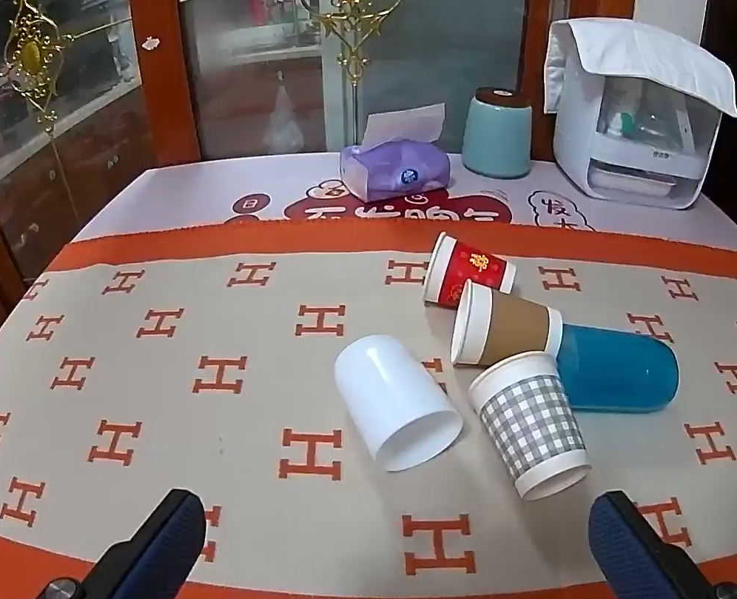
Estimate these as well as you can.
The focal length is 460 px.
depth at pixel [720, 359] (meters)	0.379
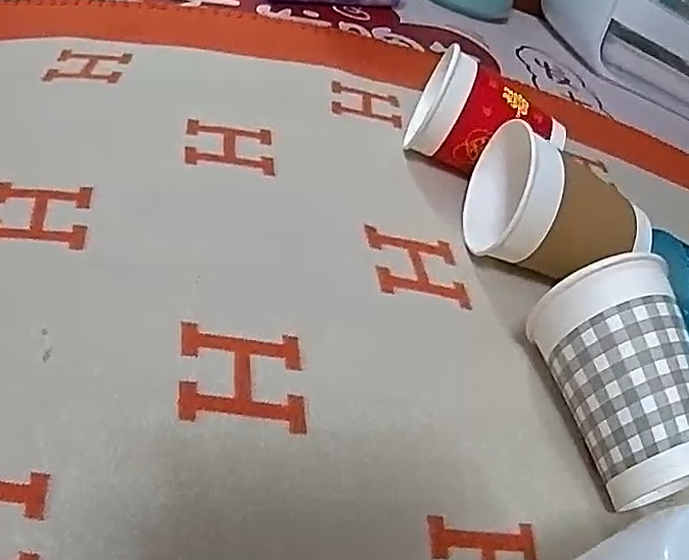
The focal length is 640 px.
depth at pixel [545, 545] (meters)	0.217
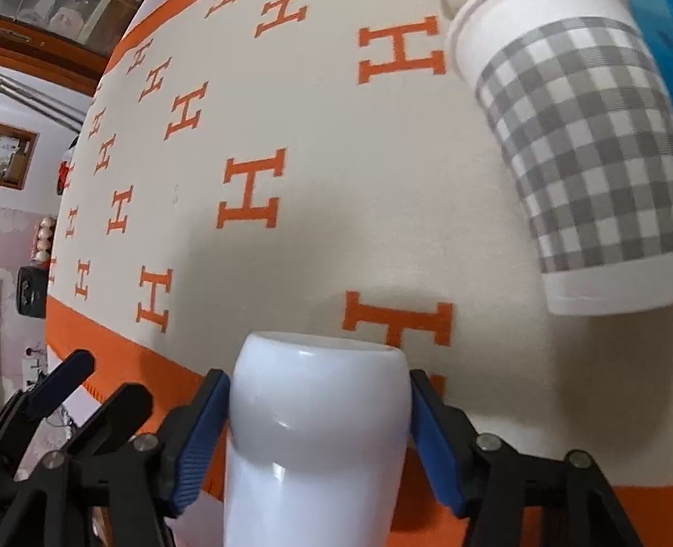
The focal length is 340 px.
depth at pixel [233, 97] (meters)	0.195
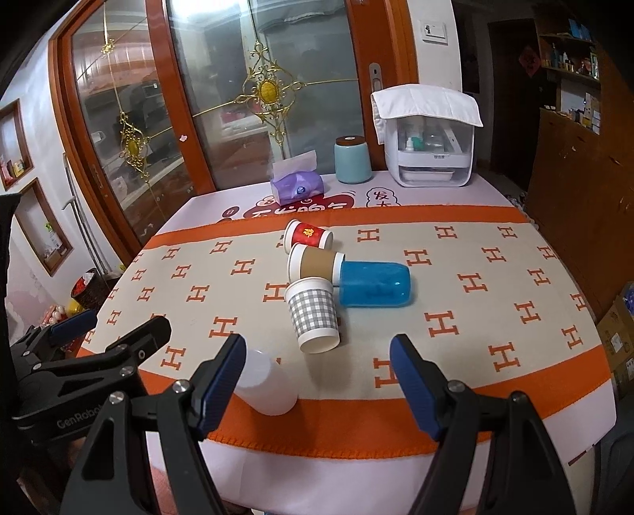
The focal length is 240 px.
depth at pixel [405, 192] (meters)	0.614
